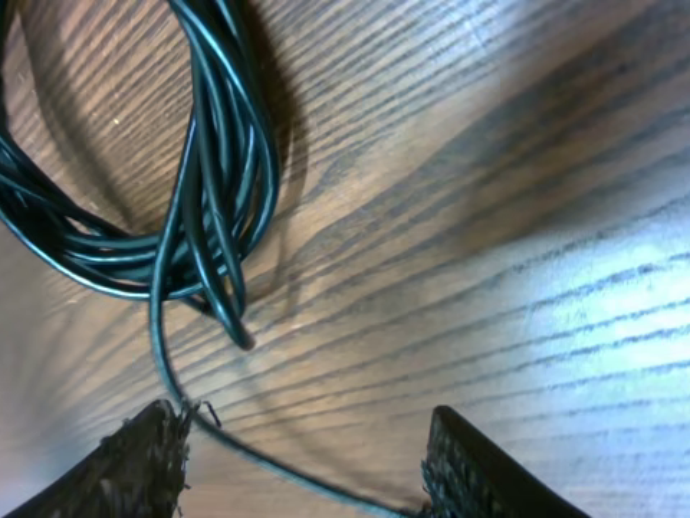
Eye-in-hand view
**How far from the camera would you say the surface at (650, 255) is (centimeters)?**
Estimated at 10.5 centimeters.

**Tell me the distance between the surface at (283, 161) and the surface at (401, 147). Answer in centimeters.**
About 3.5 centimeters.

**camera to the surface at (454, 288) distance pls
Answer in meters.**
Somewhere near 0.128 meters.

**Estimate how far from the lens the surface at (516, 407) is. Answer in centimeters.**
Roughly 13.9 centimeters from the viewpoint.

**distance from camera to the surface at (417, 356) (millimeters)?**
I'd estimate 145 millimeters.

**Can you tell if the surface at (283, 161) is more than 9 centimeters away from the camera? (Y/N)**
Y

